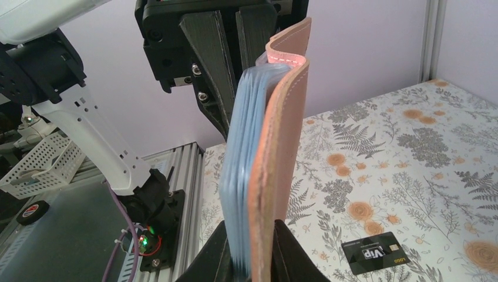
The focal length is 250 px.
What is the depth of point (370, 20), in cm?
64.3
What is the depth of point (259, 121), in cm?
6.8
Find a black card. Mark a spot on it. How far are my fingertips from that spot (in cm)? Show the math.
Where the fingertips would meet: pixel (255, 233), depth: about 9.5 cm
Black card: pixel (374, 252), depth: about 39.4 cm
Ahead = object depth - fingertip depth = 39.4 - 9.5 = 29.9 cm
Right of the fingertips: about 19.4 cm
Down from the fingertips: about 13.9 cm
Distance = sqrt(ahead^2 + right^2 + down^2) = sqrt(29.9^2 + 19.4^2 + 13.9^2) = 38.3 cm
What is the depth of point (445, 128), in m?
0.55
